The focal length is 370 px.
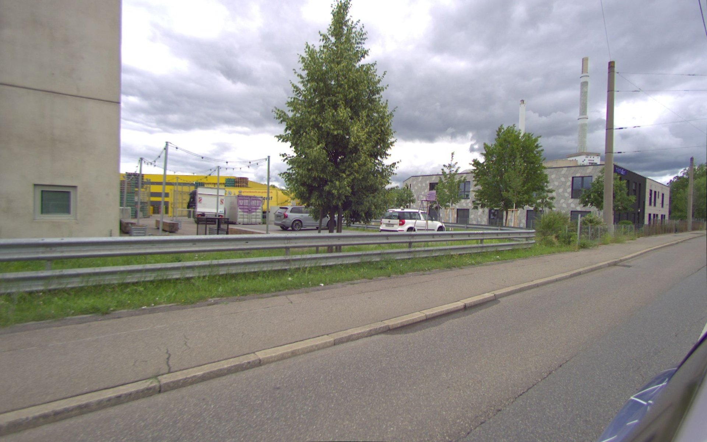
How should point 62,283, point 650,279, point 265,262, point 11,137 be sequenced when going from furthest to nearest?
point 650,279 > point 11,137 > point 265,262 > point 62,283

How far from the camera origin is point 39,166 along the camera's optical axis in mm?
8480

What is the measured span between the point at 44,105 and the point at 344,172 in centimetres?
713

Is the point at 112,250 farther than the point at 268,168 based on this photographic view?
No

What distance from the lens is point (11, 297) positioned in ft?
16.3

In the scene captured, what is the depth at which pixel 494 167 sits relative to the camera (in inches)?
1208

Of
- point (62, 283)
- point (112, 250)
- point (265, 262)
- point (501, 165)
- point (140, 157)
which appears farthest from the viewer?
point (501, 165)

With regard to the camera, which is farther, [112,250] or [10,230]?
[10,230]

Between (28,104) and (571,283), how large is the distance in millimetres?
13177

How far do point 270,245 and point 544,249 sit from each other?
12.0 m

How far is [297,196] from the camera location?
31.7ft

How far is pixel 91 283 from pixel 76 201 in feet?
15.1

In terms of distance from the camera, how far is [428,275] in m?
8.40

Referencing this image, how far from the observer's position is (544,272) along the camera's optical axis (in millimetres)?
9621

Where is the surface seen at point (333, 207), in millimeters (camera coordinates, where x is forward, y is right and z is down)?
(10444, -434, -247)

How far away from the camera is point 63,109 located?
8.68m

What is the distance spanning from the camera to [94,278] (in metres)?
5.57

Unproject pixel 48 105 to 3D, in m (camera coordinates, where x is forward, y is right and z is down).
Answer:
(8.51, -6.99, -2.48)

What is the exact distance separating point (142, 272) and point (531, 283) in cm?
775

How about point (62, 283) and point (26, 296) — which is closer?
point (26, 296)

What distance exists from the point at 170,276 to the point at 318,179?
4.28m

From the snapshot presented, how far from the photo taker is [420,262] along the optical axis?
10.1m

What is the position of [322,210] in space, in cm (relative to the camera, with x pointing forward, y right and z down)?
(1062, -78, -19)
